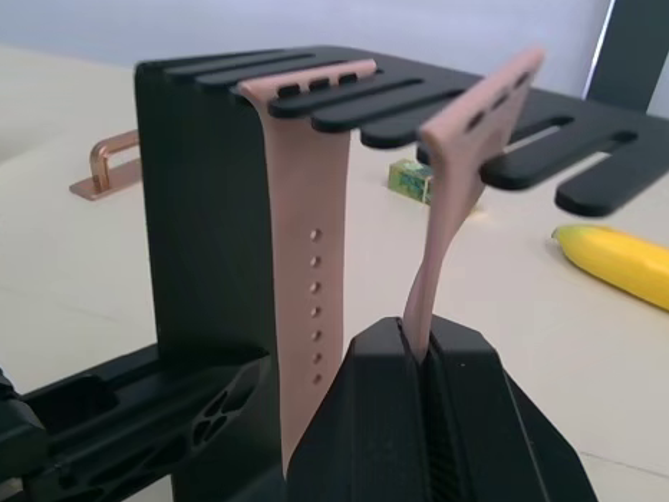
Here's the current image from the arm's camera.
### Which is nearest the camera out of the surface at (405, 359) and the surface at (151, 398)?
the surface at (405, 359)

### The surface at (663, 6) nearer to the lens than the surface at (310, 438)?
no

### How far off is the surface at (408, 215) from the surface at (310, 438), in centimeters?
about 36.6 centimeters

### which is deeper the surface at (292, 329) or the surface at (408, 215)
the surface at (408, 215)

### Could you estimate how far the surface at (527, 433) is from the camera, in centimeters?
about 6.6 centimeters

